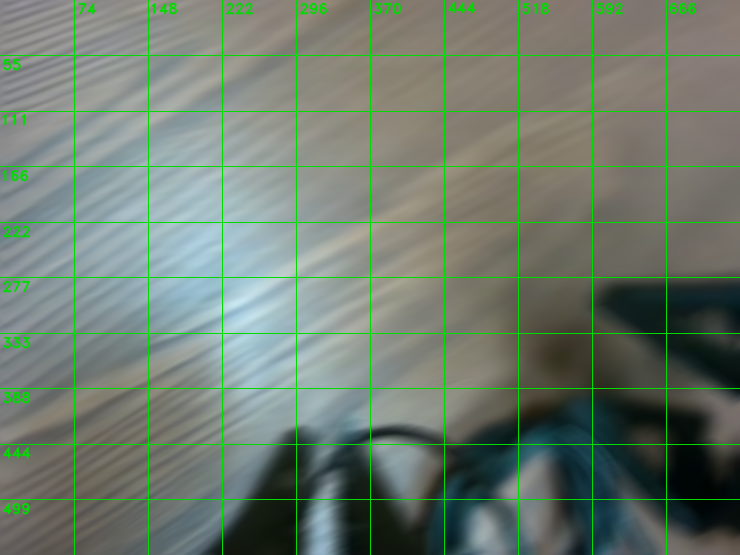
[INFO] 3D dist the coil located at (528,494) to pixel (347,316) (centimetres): 14.6
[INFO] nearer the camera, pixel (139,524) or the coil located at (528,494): pixel (139,524)
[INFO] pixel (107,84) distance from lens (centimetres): 23.3
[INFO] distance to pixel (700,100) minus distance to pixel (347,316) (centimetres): 12.6
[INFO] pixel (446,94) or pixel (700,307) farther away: pixel (446,94)
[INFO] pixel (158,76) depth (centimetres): 24.3
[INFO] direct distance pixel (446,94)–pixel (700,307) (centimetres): 17.6
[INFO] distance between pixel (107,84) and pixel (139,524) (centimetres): 20.7
